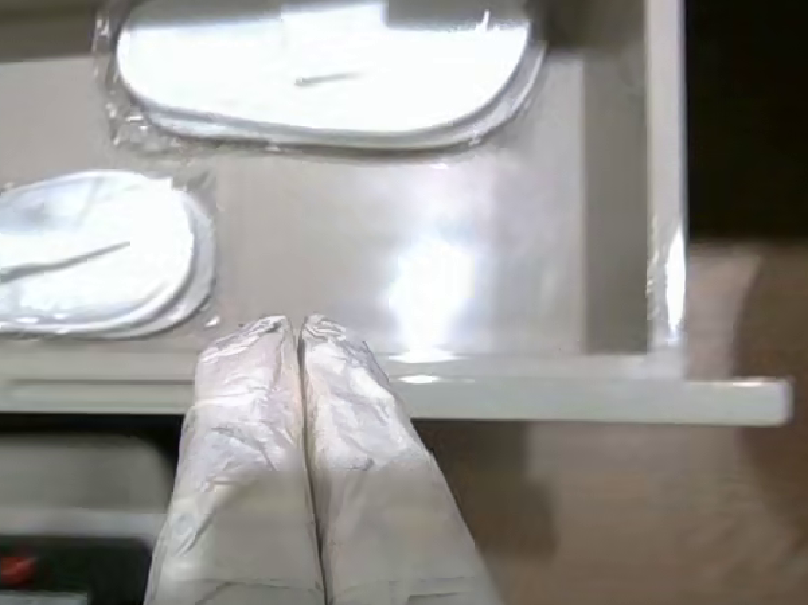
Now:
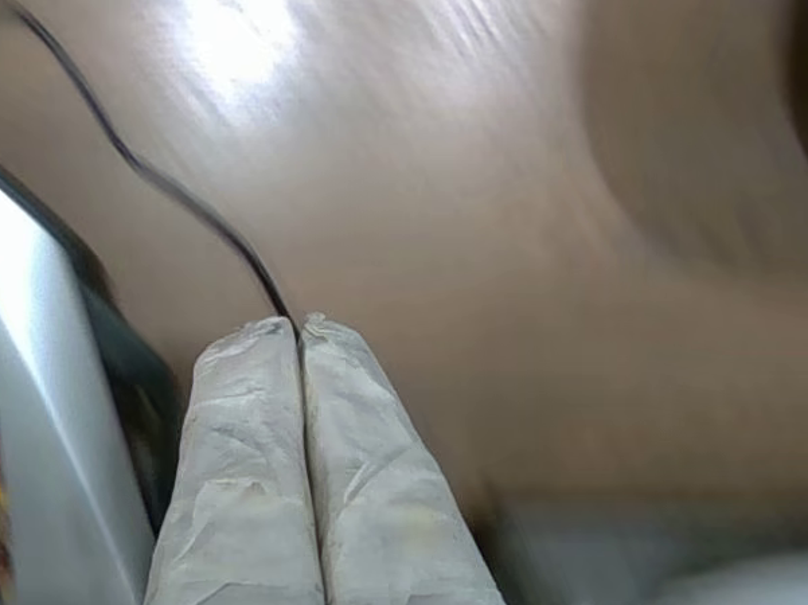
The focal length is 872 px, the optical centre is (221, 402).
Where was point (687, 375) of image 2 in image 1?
out of view
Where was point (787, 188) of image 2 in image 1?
out of view
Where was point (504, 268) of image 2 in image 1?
[680, 594]
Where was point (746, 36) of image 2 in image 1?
out of view
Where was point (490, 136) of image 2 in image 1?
[653, 470]
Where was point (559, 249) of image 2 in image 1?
[736, 578]
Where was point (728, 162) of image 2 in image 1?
out of view
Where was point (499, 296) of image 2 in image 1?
out of view
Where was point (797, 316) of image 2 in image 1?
out of view
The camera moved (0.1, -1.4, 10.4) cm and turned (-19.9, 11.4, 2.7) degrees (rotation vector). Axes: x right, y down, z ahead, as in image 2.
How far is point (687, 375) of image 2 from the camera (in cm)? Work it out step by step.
Match in image 1: out of view, so can't triangulate
Estimated depth ≈ 90.1 cm
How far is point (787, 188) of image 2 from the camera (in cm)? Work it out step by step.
Match in image 1: out of view, so can't triangulate
Estimated depth ≈ 84.9 cm
